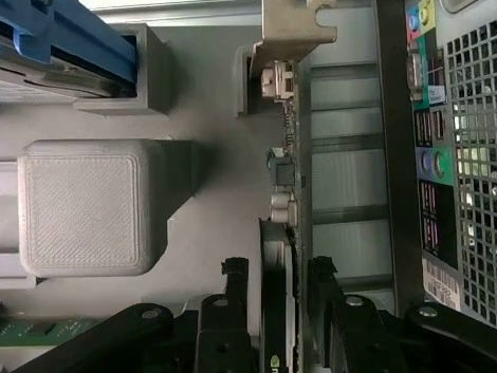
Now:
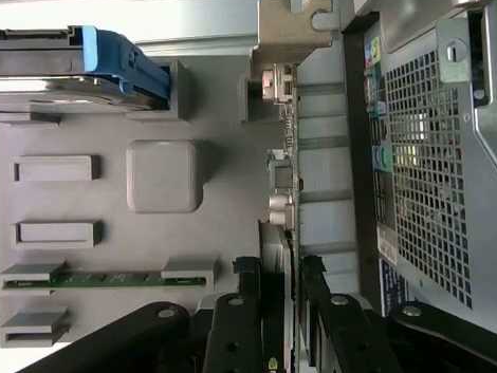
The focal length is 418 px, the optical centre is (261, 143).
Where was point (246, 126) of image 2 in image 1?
[244, 120]
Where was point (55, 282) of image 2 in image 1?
out of view
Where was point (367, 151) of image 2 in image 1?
[409, 155]
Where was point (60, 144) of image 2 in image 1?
out of view
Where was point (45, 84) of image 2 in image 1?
out of view
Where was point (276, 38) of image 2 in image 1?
moved
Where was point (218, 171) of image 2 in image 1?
[209, 178]
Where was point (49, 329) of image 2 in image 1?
out of view
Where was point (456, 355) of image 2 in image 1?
on the gripper
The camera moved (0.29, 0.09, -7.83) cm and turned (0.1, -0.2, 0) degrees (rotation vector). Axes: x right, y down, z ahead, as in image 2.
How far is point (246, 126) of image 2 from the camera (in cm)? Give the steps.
Match in image 1: (244, 120)
Lens distortion: small
Corrected for the turn = (244, 120) rotated by (-0.1, 0.2, 0) degrees = (245, 121)
Shift in y = 121 - 126 = -5 px, too small to triangulate
Estimated depth: about 30.4 cm
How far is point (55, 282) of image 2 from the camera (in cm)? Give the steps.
Match in image 1: out of view, so can't triangulate
Estimated depth: about 28.1 cm
